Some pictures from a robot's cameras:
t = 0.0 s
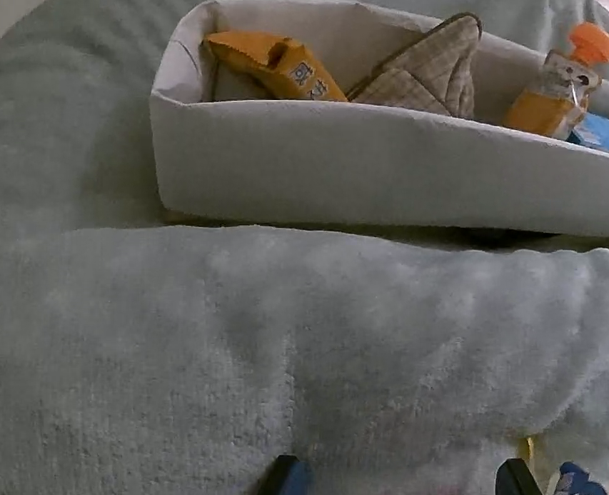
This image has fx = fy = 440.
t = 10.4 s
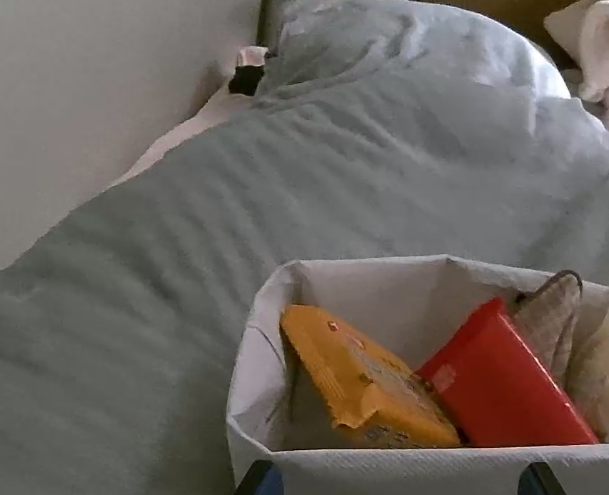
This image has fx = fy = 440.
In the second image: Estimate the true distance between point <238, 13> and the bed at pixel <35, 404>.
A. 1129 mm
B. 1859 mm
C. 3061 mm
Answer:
A
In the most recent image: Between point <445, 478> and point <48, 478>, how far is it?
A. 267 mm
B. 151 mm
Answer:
B
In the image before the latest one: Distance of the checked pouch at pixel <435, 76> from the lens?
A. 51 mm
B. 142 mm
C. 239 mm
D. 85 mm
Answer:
C
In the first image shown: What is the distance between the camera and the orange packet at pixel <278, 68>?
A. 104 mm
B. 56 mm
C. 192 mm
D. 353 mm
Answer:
C
